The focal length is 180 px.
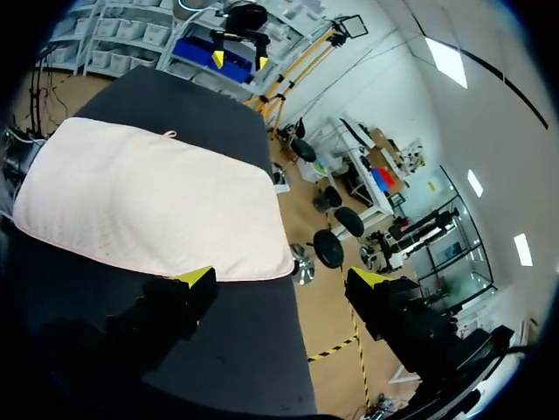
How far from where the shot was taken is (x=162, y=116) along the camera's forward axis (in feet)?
1.353

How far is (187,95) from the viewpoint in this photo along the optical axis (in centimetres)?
53.3

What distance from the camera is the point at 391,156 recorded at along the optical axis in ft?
8.854

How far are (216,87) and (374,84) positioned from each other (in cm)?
217.5

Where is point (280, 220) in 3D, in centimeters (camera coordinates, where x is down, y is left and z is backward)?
(3.1, 0.8, -49.6)

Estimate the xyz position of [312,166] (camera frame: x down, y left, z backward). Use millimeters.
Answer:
(-495, -336, -2132)

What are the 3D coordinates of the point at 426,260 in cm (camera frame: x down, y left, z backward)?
(133.1, -366.8, -354.2)

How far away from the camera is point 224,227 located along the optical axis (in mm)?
373

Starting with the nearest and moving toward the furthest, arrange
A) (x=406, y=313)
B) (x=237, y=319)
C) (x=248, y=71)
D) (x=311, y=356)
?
(x=406, y=313) < (x=237, y=319) < (x=311, y=356) < (x=248, y=71)

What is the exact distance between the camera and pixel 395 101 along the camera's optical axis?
223.5 centimetres

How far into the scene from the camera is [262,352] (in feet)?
0.896

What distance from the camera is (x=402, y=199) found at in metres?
3.401

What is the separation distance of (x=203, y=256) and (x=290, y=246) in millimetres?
1211

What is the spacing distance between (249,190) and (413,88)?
3360mm

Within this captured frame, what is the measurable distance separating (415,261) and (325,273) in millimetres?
3817

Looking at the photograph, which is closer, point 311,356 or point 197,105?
point 197,105

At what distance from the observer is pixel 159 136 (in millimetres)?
365

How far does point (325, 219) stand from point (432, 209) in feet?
12.961

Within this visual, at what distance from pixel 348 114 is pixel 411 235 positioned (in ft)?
6.759

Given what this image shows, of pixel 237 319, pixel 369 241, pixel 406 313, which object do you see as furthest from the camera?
pixel 369 241

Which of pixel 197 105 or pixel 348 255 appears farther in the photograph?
pixel 348 255

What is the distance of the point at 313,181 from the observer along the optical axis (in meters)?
2.337

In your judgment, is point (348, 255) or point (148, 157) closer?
point (148, 157)
